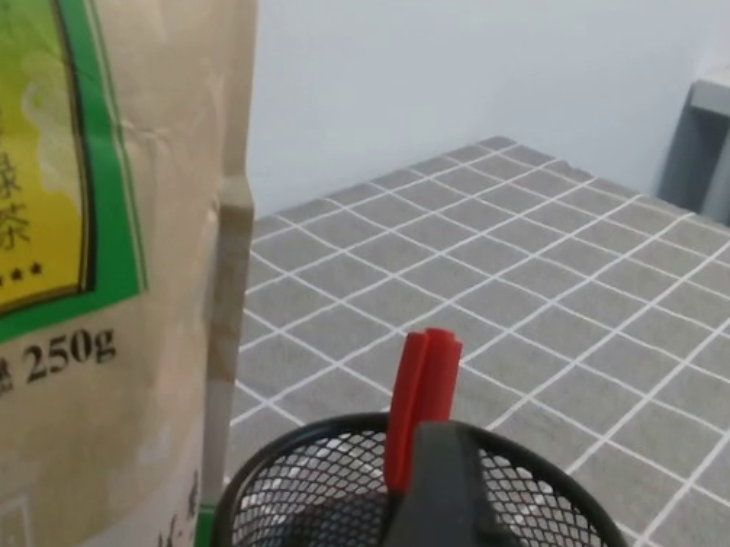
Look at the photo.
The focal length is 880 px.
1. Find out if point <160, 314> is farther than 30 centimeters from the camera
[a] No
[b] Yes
a
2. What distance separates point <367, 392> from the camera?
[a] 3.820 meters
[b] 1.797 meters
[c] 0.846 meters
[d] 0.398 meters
d
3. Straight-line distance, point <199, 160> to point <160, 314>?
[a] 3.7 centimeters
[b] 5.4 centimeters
a
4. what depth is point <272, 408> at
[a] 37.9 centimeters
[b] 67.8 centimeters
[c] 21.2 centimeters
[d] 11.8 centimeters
a
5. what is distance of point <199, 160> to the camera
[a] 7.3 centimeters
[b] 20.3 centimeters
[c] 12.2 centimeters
b
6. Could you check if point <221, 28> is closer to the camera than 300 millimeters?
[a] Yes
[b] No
a
